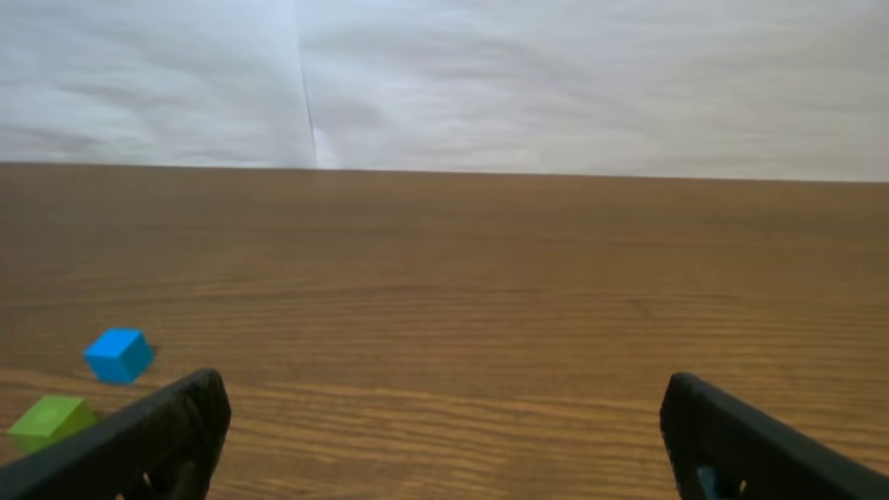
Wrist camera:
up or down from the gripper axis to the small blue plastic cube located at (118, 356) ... down
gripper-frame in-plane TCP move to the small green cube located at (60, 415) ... 8.9 inches left, then 5.3 inches down
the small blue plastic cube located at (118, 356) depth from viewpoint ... 12.2 inches
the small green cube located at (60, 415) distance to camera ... 10.4 inches
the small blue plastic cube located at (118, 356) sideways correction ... 8.9 inches left
